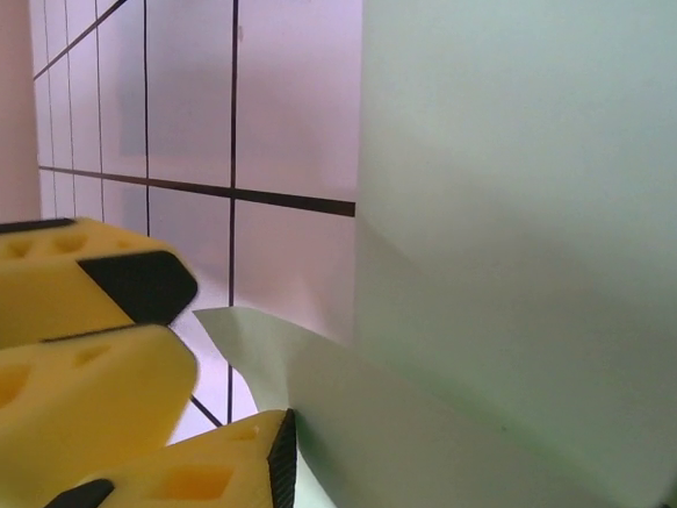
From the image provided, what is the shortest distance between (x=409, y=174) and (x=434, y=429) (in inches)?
2.18

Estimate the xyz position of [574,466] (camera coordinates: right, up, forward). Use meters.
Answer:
(0.034, -0.031, 0.065)

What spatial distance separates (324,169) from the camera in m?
0.130

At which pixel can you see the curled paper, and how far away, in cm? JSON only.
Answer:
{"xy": [528, 270], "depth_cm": 8.5}

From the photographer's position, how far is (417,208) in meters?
0.105

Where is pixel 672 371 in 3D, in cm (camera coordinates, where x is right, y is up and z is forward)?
(5.0, -1.8, 6.7)

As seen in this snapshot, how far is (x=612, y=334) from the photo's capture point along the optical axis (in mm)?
74

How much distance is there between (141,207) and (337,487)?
0.635 ft

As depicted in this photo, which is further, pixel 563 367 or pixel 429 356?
pixel 429 356

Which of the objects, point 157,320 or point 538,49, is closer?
point 538,49

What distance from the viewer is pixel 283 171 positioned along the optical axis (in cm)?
14.6

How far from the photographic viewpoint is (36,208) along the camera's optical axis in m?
0.581

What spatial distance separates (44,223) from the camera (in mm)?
127

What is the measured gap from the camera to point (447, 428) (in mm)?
80

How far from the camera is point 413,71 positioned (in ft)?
0.339

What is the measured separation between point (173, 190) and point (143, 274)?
116 mm

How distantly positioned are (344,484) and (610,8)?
127 mm

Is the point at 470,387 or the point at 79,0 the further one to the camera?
the point at 79,0
